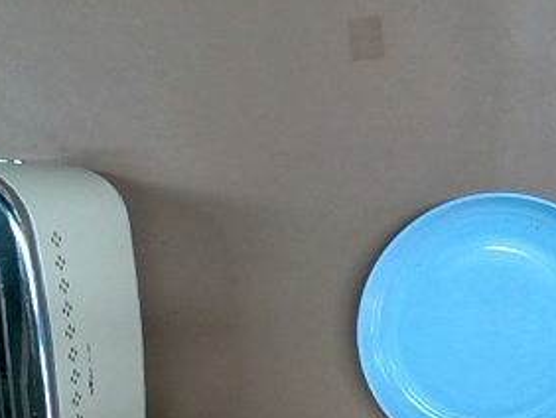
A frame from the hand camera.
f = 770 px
Query: Estimate how far from the lens pixel 235,213 is. Measure in inches. Just the number.
Result: 22.5
Query: Estimate how far from the lens pixel 308,282 is. Measure in inches. Just the number.
Result: 22.3
Query: Estimate how far from the lens pixel 501,255 is. Measure in inches. Just the number.
Result: 21.3
Query: Estimate how far from the lens pixel 24,58 is. Measure in inches. Just the number.
Result: 23.0
Query: Estimate how far from the lens pixel 537,202 is. Measure in inches. Just the number.
Result: 20.7
Query: Estimate how far from the lens pixel 355,38 is. Measure in inches. Just the number.
Result: 21.9
Query: What's the distance from my viewpoint to pixel 290,69 in inches? Just the number.
Result: 22.2
Query: Judging from the image, how far is pixel 355,38 from pixel 235,213 in inches? Just the number.
Result: 6.0
